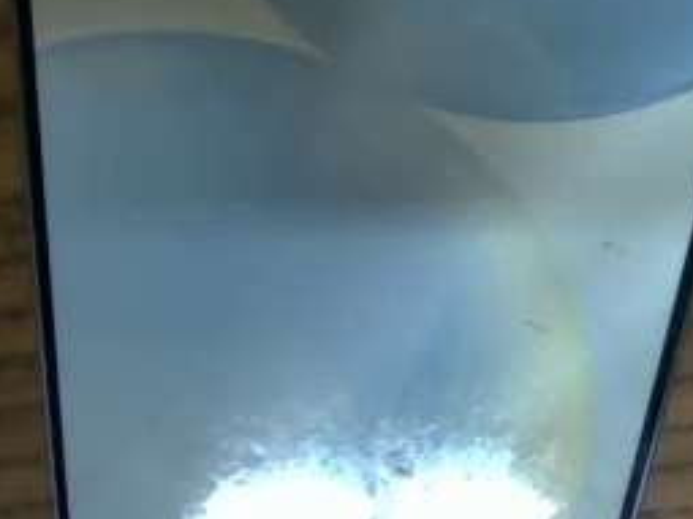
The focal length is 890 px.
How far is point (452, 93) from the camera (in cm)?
9.1
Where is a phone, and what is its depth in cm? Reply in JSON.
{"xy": [387, 72], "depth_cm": 9.0}
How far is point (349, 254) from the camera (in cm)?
9.9
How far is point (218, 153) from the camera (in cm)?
9.3
